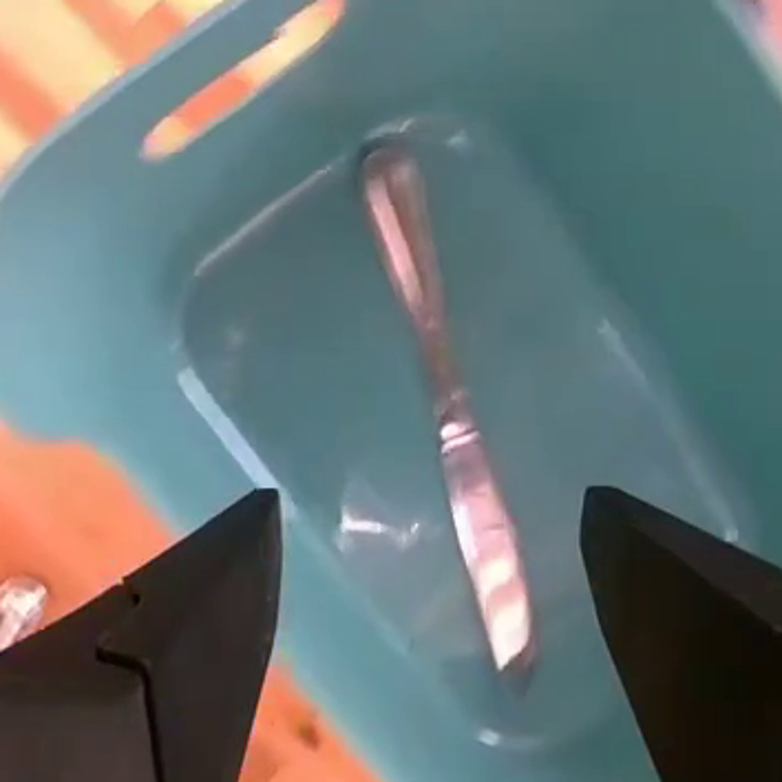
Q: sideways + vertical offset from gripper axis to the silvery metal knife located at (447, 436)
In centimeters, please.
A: Move the gripper 1.7 cm right and 5.8 cm down.
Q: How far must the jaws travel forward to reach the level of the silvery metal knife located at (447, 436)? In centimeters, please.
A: 15.9 cm or so.
